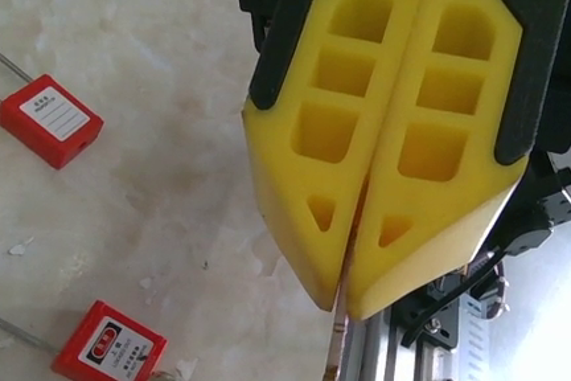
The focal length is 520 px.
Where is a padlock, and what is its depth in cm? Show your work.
Location: (38, 114)
Opposite edges: (0, 125), (42, 75)
Span in the image = √((42 - 0)² + (125 - 75)²) = 65 px
True span ≈ 3.9 cm
Distance = focal length · true span / span in the image = 520 · 3.9 / 65 = 31.2 cm
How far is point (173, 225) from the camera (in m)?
0.348
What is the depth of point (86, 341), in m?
0.265
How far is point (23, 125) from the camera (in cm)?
29.9
